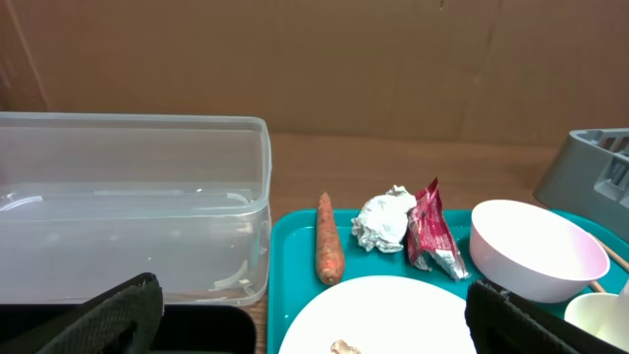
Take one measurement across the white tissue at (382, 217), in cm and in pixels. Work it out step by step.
Physical size ≈ 5.0 cm
Endpoints: (360, 211), (406, 225)
Size in pixels = √((406 - 360)² + (225 - 211)²) = 48 px
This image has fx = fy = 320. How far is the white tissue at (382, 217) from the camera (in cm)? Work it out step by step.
Distance = focal length × physical size / size in pixels = 320 × 5.0 / 48 = 33.3 cm
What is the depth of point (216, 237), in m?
0.243
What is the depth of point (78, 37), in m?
0.521
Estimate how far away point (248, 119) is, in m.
0.372
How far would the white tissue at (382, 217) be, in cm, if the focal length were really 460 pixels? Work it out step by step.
Distance = focal length × physical size / size in pixels = 460 × 5.0 / 48 = 47.9 cm
